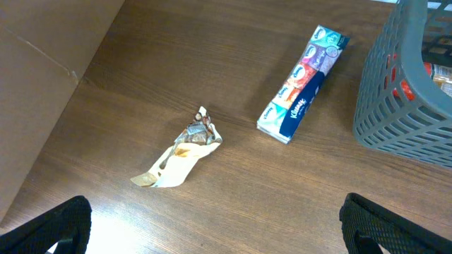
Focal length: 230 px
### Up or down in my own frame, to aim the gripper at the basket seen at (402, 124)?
down

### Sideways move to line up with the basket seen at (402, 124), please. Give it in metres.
right: 0.227

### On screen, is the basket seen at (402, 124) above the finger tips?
yes

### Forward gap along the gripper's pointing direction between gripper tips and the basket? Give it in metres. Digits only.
0.193

